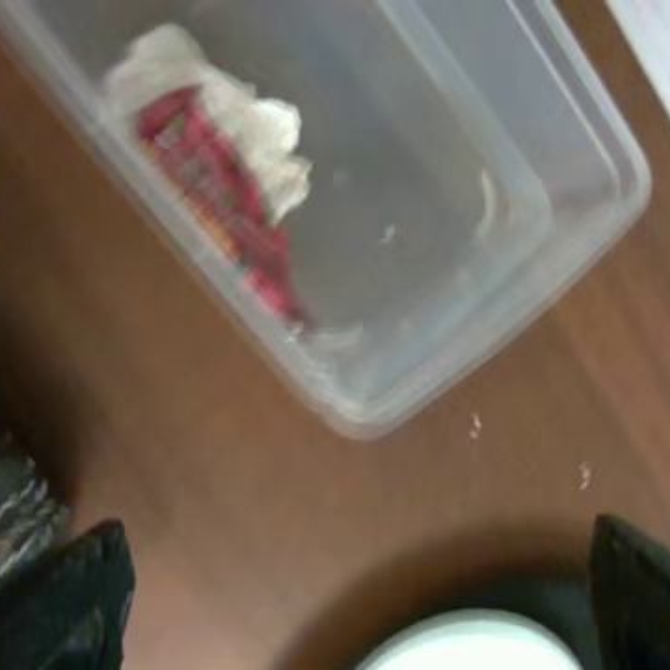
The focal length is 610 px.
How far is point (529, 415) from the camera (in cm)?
39.2
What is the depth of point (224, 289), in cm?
34.1
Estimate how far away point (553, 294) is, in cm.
39.4
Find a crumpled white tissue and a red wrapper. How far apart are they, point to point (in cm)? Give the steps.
Crumpled white tissue: at (224, 112), depth ≈ 32.5 cm
Red wrapper: at (216, 187), depth ≈ 33.2 cm
Difference in the image plane ≈ 3.9 cm
Depth difference = 33.2 − 32.5 = 0.7 cm
Total distance = √(difference in the image plane² + depth difference²) = √(3.9² + 0.7²) = 4.0 cm
